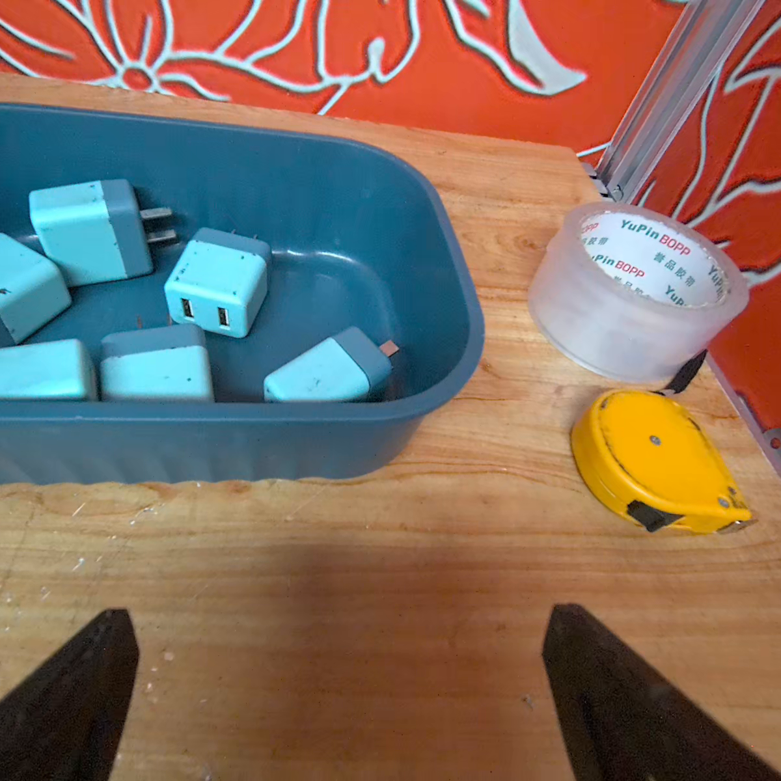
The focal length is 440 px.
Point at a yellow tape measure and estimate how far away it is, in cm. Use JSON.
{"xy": [655, 467], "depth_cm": 18.7}
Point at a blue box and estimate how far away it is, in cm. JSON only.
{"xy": [108, 447], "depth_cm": 14.5}
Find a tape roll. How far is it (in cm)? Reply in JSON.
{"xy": [634, 297], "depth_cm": 21.6}
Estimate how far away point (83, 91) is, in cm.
37.0
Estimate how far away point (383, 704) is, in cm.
14.3
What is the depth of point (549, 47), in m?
0.387
